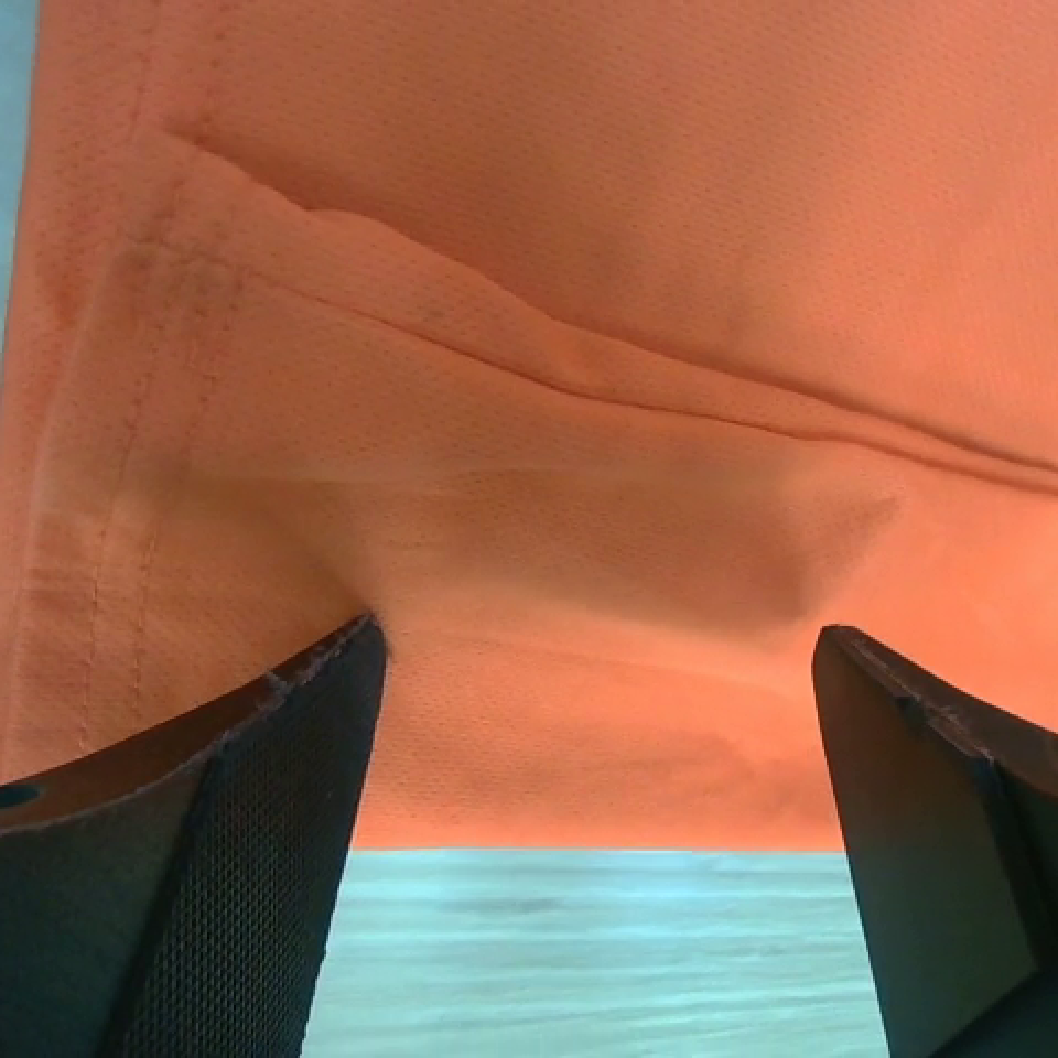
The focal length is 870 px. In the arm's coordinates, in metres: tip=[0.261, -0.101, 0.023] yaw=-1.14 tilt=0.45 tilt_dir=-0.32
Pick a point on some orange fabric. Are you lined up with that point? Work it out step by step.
Orange fabric: pixel (633, 342)
Spot straight below the gripper: (589, 609)
Offset right in the image ≈ 0.010 m
Offset up in the image ≈ 0.048 m
Image right, in the arm's axes = (cos(yaw), sin(yaw)) = (cos(-1.14), sin(-1.14)) = (0.418, -0.909)
Image up, in the arm's axes = (-sin(yaw), cos(yaw)) = (0.909, 0.418)
Move = offset right × image right + offset up × image up = 0.010 × (0.418, -0.909) + 0.048 × (0.909, 0.418) = (0.048, 0.011) m
Target = tip + move = (0.261, -0.101) + (0.048, 0.011) = (0.309, -0.090) m
Length of the move = √(0.048² + 0.011²) = 0.049 m
Lined up (within 0.02 m)? 0.049 ≥ 0.02, so no
